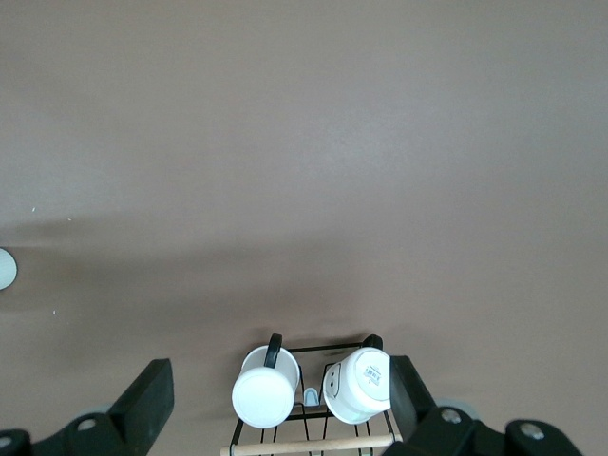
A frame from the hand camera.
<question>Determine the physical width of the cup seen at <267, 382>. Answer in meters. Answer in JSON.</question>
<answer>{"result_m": 0.080}</answer>
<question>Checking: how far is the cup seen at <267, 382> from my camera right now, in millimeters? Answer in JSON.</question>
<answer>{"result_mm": 505}</answer>
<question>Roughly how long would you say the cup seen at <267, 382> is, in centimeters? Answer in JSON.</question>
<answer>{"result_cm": 11.6}</answer>
